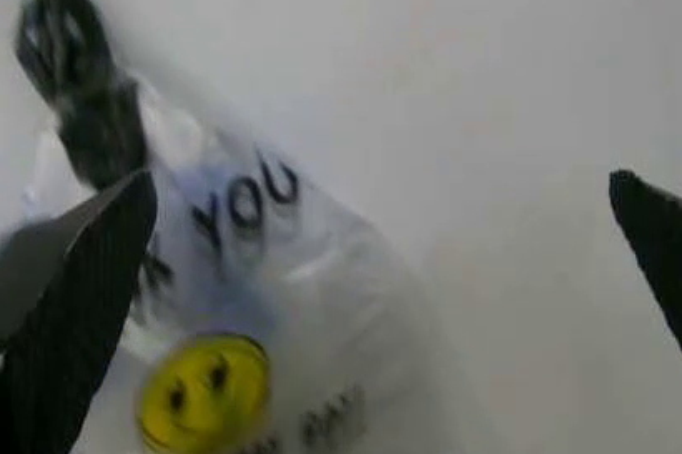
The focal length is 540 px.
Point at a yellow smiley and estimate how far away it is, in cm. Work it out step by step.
Location: (202, 406)
Edge pixels: (140, 399), (266, 399)
Apparent size = 266 - 140 = 126 px
Real size ~ 9.6 cm
Distance from the camera = focal length * real size / apparent size = 540 * 9.6 / 126 = 41.1 cm
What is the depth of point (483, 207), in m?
0.393
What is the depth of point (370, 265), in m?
0.413
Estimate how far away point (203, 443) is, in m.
0.406
